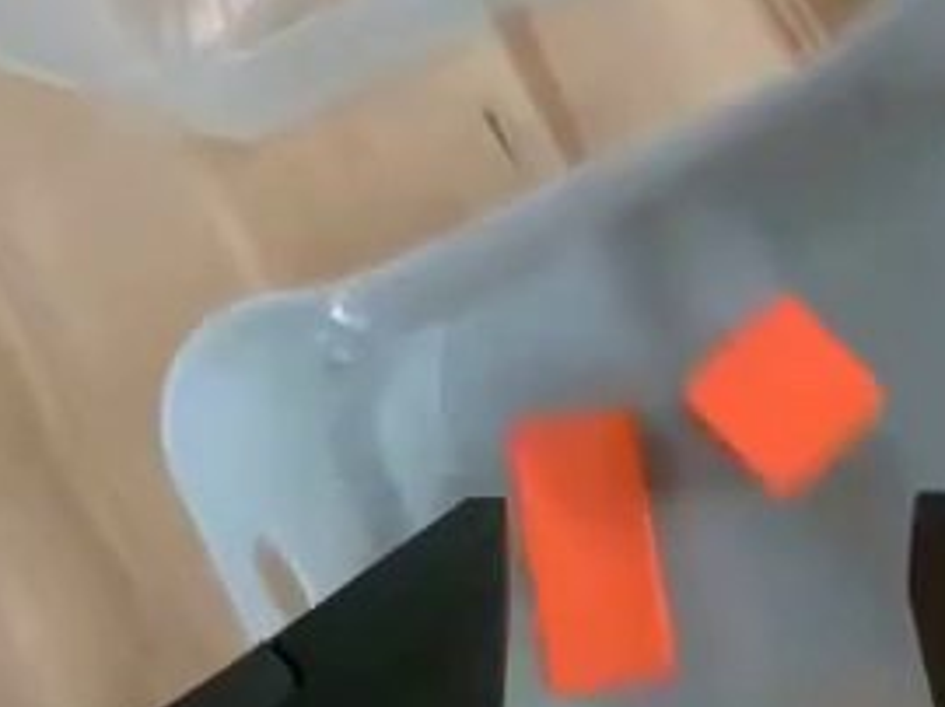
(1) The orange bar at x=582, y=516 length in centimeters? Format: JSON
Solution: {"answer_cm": 6.2}
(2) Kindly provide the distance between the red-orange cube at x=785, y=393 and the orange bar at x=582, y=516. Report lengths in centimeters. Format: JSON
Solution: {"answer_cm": 5.9}
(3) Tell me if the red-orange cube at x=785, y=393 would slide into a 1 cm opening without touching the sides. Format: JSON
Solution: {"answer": false}
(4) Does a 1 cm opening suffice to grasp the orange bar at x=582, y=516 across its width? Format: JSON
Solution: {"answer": false}
